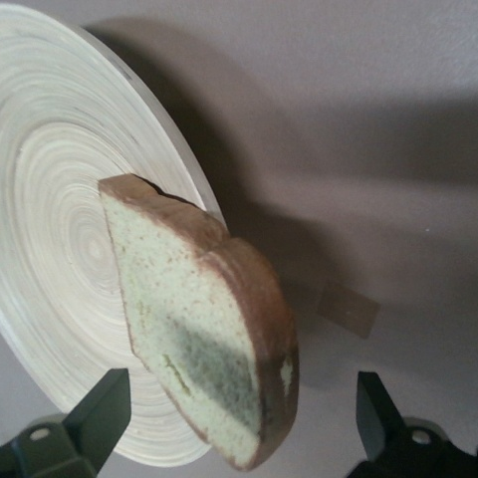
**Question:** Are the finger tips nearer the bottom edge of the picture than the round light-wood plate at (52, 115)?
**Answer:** yes

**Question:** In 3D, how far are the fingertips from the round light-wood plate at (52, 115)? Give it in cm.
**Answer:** 20.0 centimetres

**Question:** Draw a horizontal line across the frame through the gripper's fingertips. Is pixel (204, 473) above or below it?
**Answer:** below

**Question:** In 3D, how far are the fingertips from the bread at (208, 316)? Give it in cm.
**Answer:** 3.9 centimetres

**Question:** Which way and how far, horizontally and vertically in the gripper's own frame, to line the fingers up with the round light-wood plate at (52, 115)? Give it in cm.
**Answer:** 12.5 centimetres left and 12.8 centimetres up

